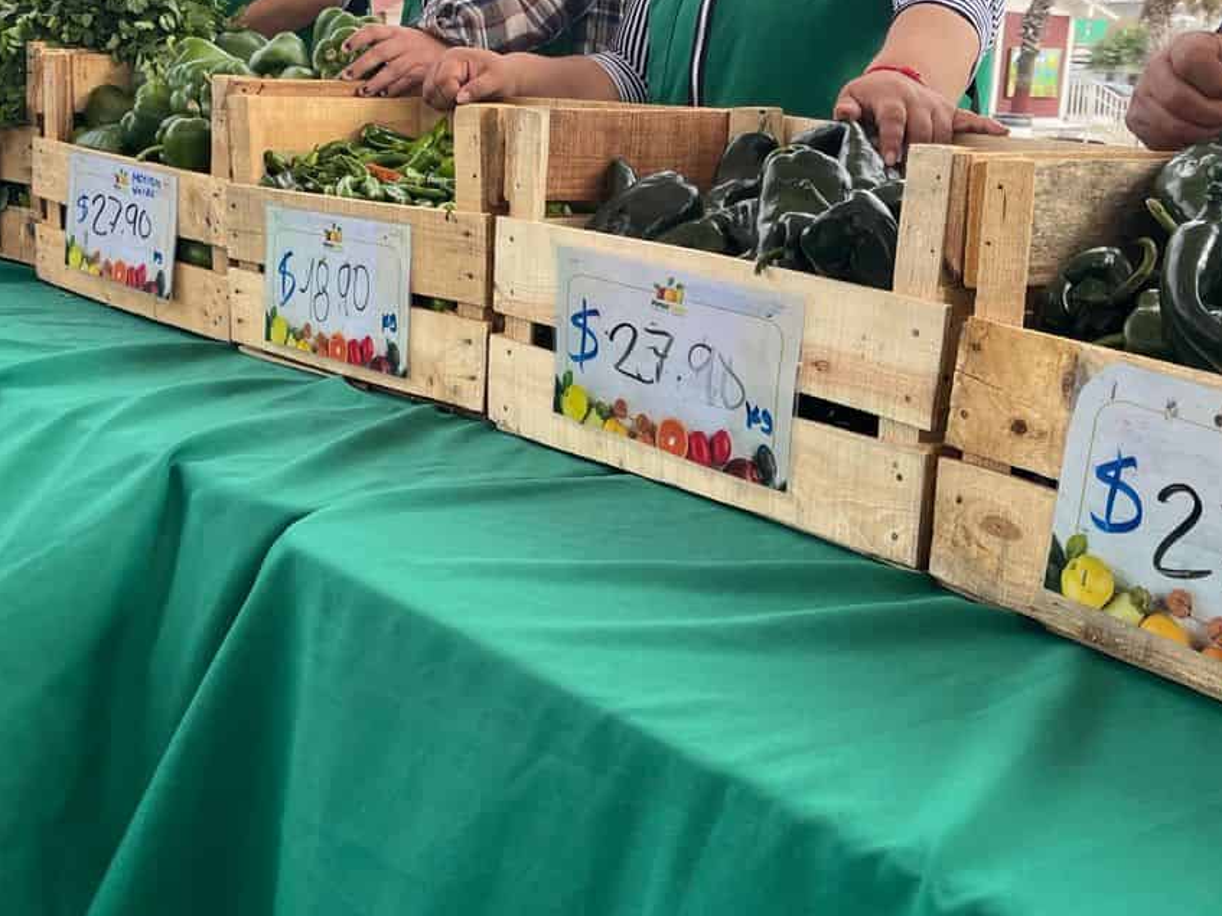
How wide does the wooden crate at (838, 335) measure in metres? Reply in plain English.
The wooden crate at (838, 335): about 0.45 m.

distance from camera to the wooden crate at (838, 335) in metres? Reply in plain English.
Estimated at 1.73 m.

